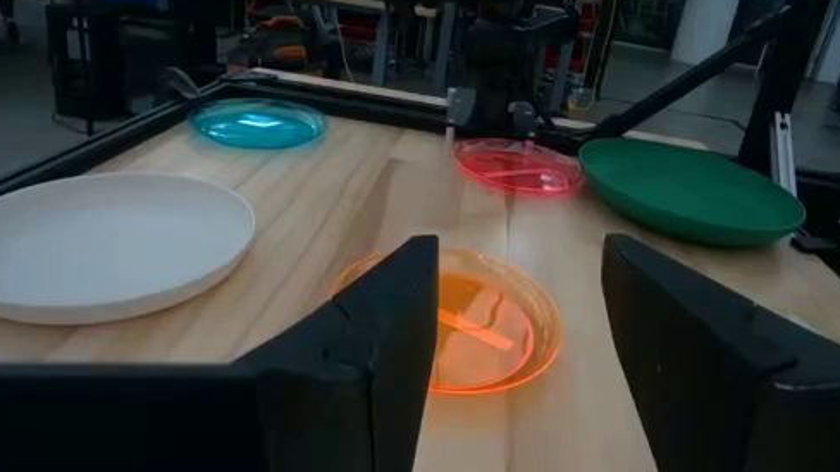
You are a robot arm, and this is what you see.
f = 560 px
To point right at the orange plate seen at (462, 317), the image-frame shift for the gripper is down.
To bring the tool in line with the orange plate seen at (462, 317), nudge it left.
The orange plate seen at (462, 317) lies ahead of the gripper tips, along the gripper axis, by 23.8cm.
